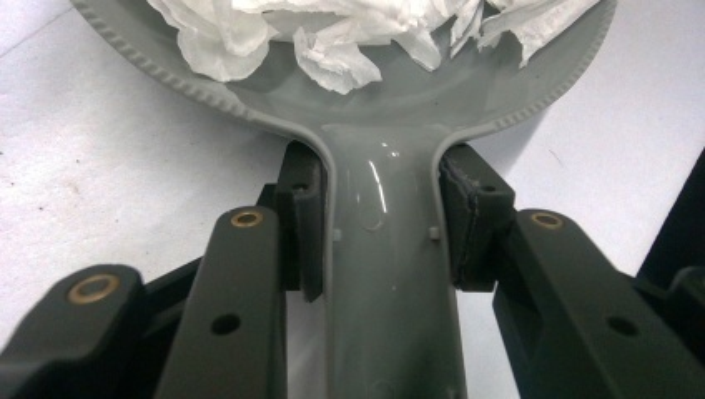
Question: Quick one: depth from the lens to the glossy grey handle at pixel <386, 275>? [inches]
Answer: It's 3.3 inches away.

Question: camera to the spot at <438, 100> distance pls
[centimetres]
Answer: About 11.4 centimetres from the camera.

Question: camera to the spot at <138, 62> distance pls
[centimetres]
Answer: 8.5 centimetres or so.

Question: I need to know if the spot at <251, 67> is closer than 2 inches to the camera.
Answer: no

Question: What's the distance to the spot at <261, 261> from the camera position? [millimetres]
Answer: Maybe 64 millimetres.

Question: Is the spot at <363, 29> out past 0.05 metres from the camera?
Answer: yes

